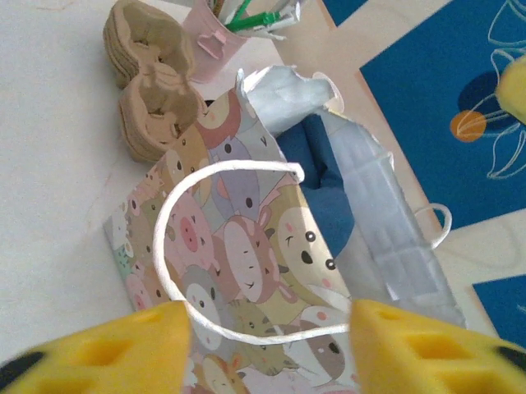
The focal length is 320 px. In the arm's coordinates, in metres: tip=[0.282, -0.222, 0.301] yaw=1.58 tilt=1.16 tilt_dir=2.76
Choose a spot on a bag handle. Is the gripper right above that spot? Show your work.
Bag handle: at (207, 171)
Spot straight below the gripper: (51, 372)
Offset right in the picture: about -0.009 m, after correcting for the viewing angle (in raw pixels, the point is right of the landing spot)
Offset up in the picture: about 0.064 m
Picture right, in the arm's axes = (cos(yaw), sin(yaw)) = (cos(1.58), sin(1.58)) = (-0.009, 1.000)
Picture up, in the arm's axes = (-sin(yaw), cos(yaw)) = (-1.000, -0.009)
Move = offset right * picture right + offset up * picture up = -0.009 * (-0.009, 1.000) + 0.064 * (-1.000, -0.009) = (-0.064, -0.010) m
Target = tip + move = (0.282, -0.222) + (-0.064, -0.010) = (0.218, -0.232) m
Distance to move = sqrt((-0.064)^2 + (-0.010)^2) = 0.065 m
Lined up (within 0.02 m)? 0.065 >= 0.02, so no
